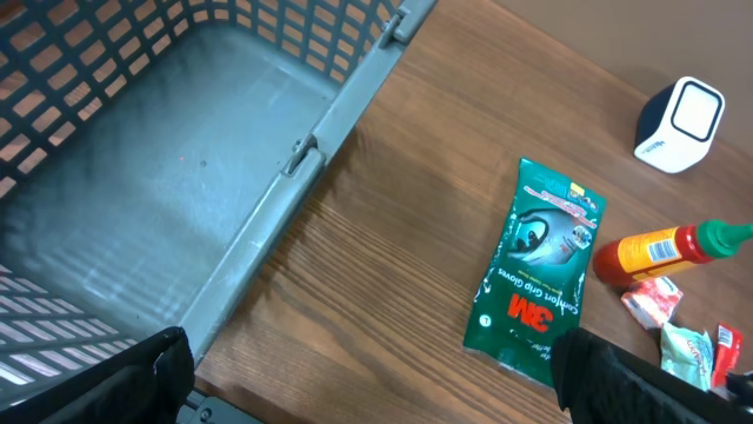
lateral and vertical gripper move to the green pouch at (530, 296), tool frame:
Right 18.9 centimetres / down 22.9 centimetres.
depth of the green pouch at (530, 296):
47.3 centimetres.
